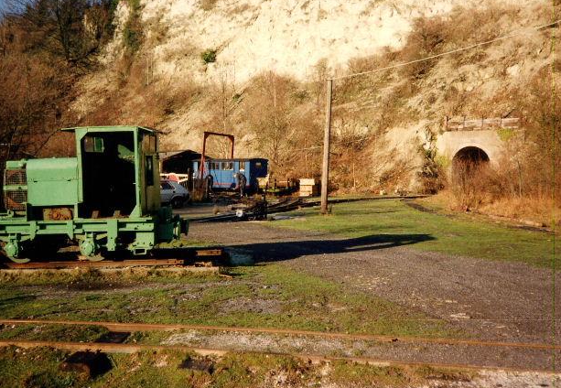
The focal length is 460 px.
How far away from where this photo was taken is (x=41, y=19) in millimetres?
58836

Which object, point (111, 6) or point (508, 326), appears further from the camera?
point (111, 6)

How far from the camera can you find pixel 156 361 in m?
5.00

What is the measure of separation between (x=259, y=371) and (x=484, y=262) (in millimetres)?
7694

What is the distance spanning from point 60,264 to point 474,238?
37.8 feet

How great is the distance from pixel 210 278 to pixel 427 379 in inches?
197

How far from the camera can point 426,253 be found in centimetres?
1181

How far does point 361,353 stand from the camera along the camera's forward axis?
5.32 meters

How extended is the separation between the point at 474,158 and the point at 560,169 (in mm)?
10791

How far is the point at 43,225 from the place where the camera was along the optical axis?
8922 mm

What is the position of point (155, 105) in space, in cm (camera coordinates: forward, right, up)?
(5182, -1447, 1019)

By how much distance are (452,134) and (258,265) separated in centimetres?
2374

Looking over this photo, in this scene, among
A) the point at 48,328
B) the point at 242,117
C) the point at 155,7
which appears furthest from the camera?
the point at 155,7

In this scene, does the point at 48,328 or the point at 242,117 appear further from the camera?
the point at 242,117

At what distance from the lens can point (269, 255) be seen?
1149 centimetres

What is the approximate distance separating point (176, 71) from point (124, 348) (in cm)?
5409

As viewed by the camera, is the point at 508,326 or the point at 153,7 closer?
the point at 508,326

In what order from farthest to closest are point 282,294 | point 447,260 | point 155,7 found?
point 155,7
point 447,260
point 282,294

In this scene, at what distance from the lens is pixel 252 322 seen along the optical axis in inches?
248

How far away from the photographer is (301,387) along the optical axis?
4.55m

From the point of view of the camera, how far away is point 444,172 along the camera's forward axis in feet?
103

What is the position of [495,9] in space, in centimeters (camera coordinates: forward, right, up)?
(3924, 1789, 1543)

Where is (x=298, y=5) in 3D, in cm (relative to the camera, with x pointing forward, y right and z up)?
(4977, 197, 2057)
